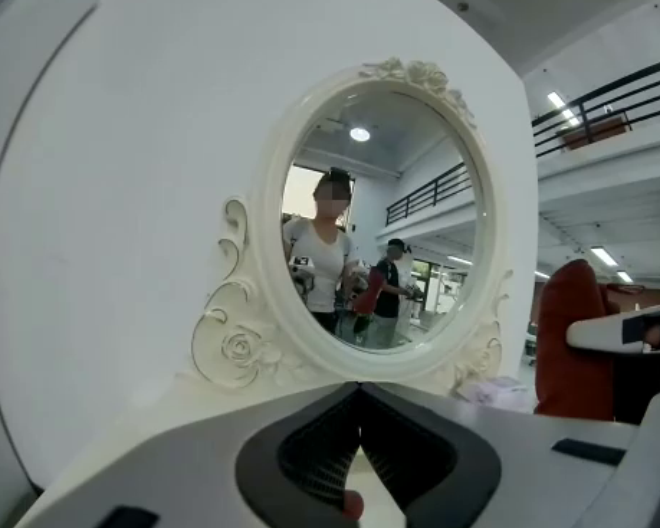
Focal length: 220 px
**How far is the surface at (229, 266) from me, looking through this camera (millimetres)?**
~327 mm

**Order the surface at (161, 187) and the surface at (368, 108) by distance to the camera: which is closest?**
the surface at (161, 187)

**What's the range from the camera to the surface at (299, 202) (millimetres)?**
~366 mm

**depth from camera for the surface at (259, 337)
Use millimetres.**
~326 mm

**Estimate the distance between the camera and the surface at (304, 205). Use millimetres.**
~371 mm

